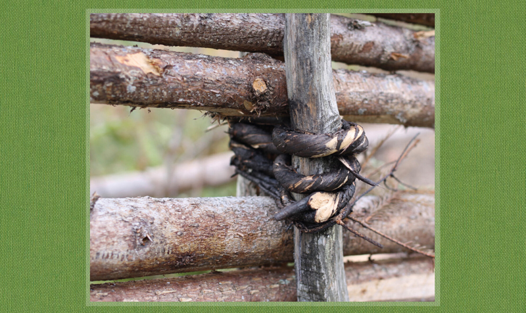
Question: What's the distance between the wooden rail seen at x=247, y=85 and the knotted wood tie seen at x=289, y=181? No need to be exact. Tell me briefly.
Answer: About 12 centimetres, straight-line.

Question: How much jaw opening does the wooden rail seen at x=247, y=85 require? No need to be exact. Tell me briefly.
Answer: Roughly 7 centimetres.

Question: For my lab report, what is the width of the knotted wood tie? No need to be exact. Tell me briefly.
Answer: 16 centimetres

